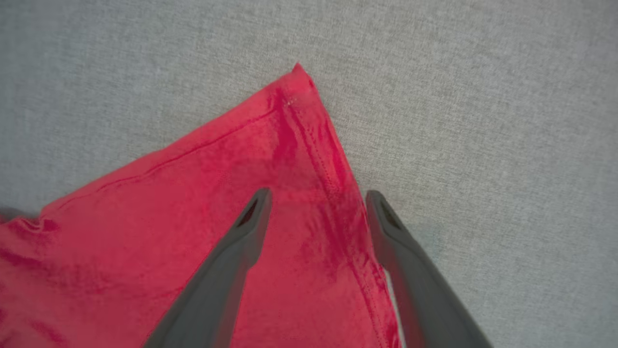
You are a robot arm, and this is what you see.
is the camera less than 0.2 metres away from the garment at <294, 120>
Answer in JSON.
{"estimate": true}
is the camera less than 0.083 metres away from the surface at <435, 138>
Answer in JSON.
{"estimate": false}
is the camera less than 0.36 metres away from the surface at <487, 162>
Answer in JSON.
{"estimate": true}
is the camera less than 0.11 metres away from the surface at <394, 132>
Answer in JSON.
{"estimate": false}
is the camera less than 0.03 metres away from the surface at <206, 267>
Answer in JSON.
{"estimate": false}
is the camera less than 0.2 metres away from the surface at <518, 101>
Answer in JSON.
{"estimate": true}
